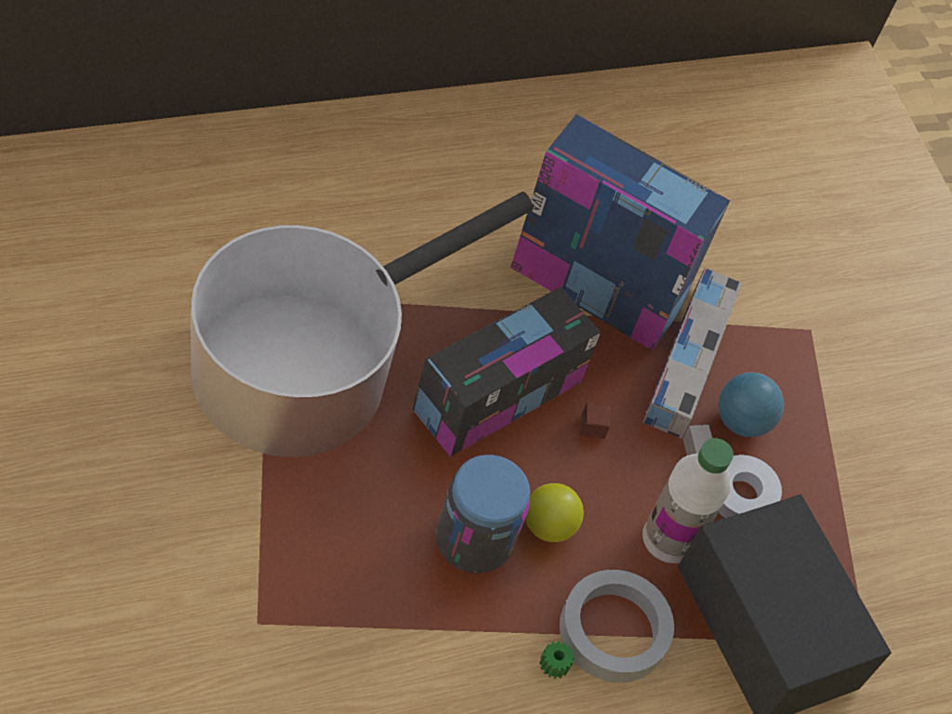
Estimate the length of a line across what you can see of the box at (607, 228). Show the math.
True size ≈ 18.6 cm
Edges: (534, 187), (695, 277)
Size in pixels = √((695 − 534)² + (277 − 187)²) = 184 px
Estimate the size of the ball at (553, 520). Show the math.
True size ≈ 5.5 cm
Edges: (549, 541), (560, 485)
Size in pixels = √((560 − 549)² + (541 − 485)²) = 57 px
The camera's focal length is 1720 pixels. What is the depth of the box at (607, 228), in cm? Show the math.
Depth = focal length × true size / size in pixels = 1720 × 18.6 / 184 = 173.9 cm
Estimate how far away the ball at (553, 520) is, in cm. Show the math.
Depth = focal length × true size / size in pixels = 1720 × 5.5 / 57 = 166.0 cm
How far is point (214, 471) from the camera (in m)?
1.657
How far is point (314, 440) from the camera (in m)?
1.660
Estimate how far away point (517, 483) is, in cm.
158.2
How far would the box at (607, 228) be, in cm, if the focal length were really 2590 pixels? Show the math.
Depth = focal length × true size / size in pixels = 2590 × 18.6 / 184 = 261.8 cm
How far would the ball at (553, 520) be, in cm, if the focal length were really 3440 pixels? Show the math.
Depth = focal length × true size / size in pixels = 3440 × 5.5 / 57 = 331.9 cm
